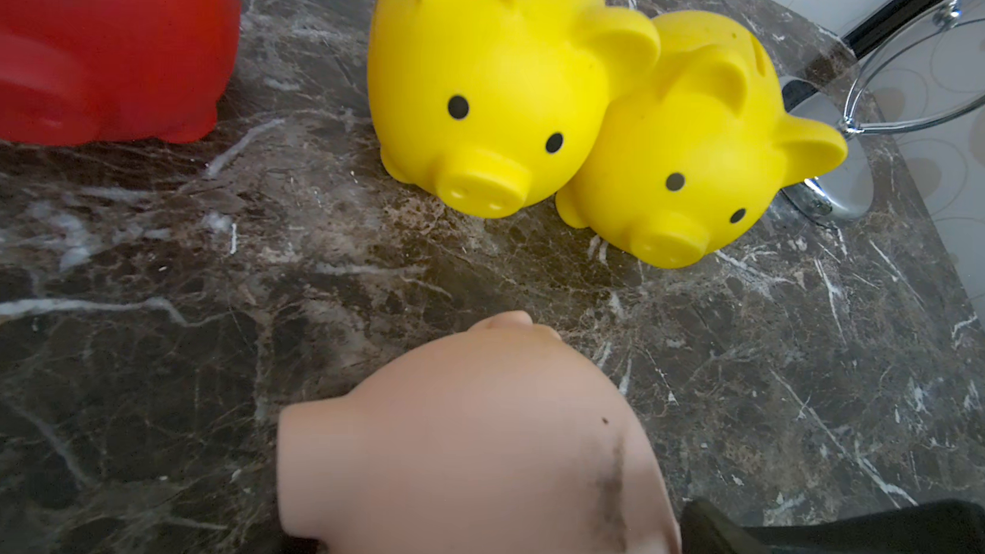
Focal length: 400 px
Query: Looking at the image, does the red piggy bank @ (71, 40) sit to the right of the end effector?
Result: no
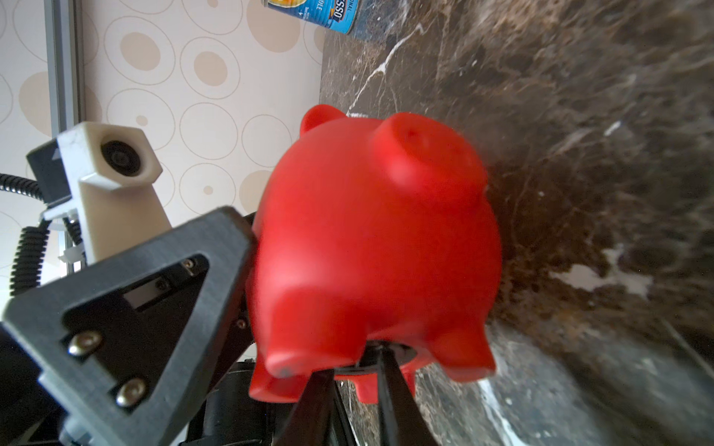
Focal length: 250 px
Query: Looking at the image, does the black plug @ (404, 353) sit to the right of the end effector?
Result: yes
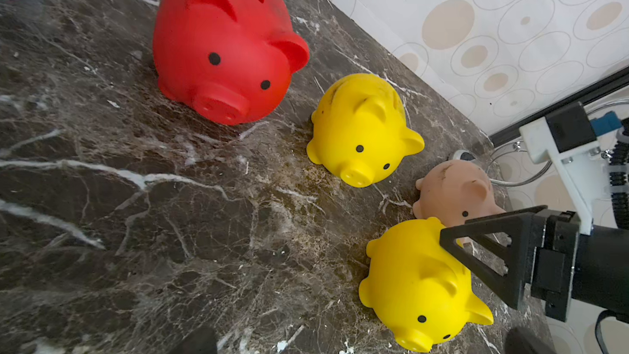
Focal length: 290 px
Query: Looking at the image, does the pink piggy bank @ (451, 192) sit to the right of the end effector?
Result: yes
